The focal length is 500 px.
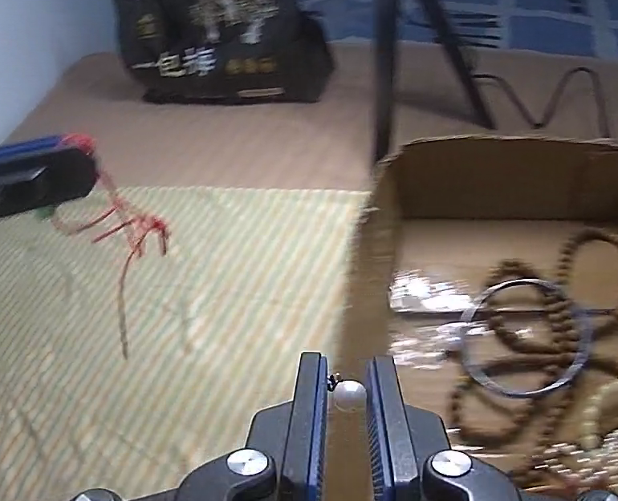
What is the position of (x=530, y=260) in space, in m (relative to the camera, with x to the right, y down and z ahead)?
(0.137, 0.007, 0.285)

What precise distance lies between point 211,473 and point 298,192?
311mm

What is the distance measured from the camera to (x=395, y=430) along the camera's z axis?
0.292ft

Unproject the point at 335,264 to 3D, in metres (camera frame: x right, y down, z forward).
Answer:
(0.018, 0.010, 0.325)

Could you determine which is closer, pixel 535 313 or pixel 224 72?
pixel 535 313

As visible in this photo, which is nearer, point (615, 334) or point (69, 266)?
point (615, 334)

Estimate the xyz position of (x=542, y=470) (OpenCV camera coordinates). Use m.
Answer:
(0.106, 0.103, 0.194)

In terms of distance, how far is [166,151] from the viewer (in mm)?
474

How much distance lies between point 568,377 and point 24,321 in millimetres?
384

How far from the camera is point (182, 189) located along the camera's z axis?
415mm

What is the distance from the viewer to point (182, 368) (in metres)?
0.29

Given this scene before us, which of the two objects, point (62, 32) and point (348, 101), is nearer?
point (348, 101)

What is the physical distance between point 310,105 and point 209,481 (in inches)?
17.45

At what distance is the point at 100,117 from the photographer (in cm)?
56.1

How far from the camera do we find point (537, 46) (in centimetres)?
50.6

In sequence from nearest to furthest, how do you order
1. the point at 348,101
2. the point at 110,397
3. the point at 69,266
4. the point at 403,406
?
the point at 403,406, the point at 110,397, the point at 69,266, the point at 348,101

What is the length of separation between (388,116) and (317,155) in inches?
3.16

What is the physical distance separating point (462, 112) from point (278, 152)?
17.2cm

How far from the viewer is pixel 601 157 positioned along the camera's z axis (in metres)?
0.26

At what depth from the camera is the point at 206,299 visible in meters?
0.33

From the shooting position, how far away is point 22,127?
0.61 m

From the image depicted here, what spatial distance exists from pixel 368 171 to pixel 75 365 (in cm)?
26.8

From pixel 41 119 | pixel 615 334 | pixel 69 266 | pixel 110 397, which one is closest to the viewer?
pixel 615 334
